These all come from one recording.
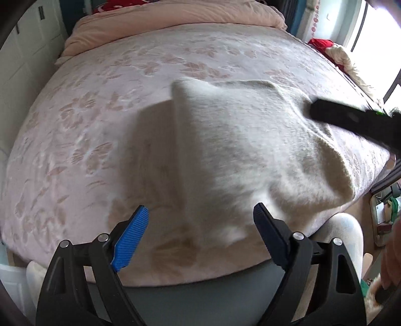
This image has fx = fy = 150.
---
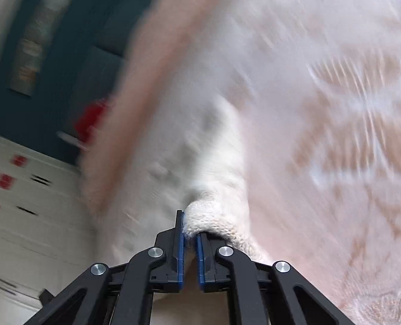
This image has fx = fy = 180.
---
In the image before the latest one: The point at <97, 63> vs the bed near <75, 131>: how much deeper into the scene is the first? Approx. 16 cm.
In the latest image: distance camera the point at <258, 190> Approx. 13 cm.
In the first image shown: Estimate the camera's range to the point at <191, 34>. Approx. 51 cm.
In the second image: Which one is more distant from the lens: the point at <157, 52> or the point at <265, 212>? The point at <157, 52>.
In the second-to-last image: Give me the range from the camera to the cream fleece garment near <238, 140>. Approx. 17 cm.
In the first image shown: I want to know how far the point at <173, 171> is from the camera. Approx. 22 cm.
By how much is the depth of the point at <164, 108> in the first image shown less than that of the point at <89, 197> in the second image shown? 55 cm.
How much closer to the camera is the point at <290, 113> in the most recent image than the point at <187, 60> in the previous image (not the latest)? 23 cm.
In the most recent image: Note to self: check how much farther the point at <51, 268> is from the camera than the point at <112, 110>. Approx. 13 cm.
